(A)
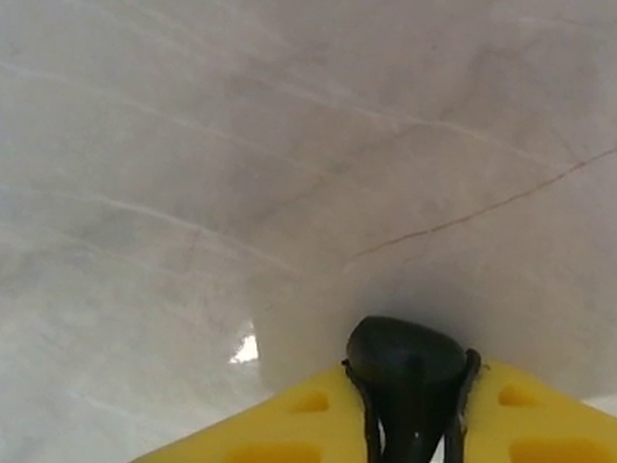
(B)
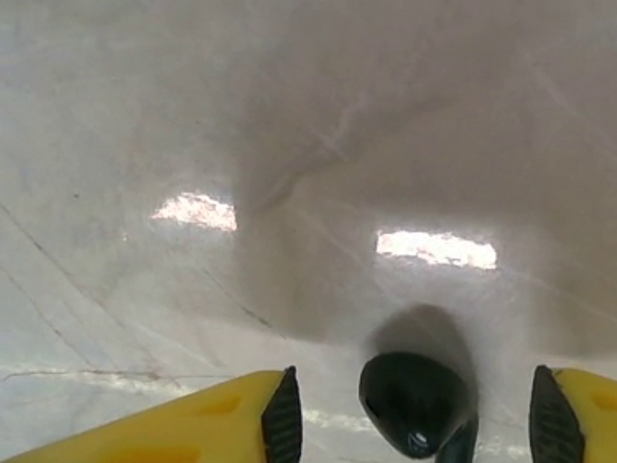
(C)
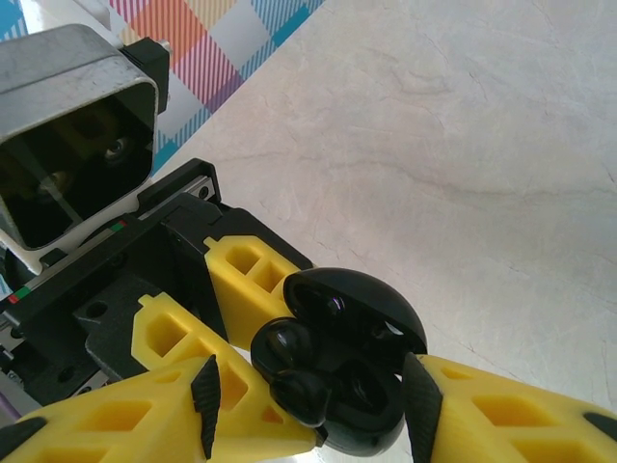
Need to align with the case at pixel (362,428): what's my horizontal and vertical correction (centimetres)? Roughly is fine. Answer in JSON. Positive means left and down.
{"left_cm": -1, "down_cm": 2}
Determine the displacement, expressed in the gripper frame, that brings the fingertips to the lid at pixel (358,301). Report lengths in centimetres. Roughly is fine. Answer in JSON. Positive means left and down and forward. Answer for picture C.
{"left_cm": -1, "down_cm": -1, "forward_cm": 2}
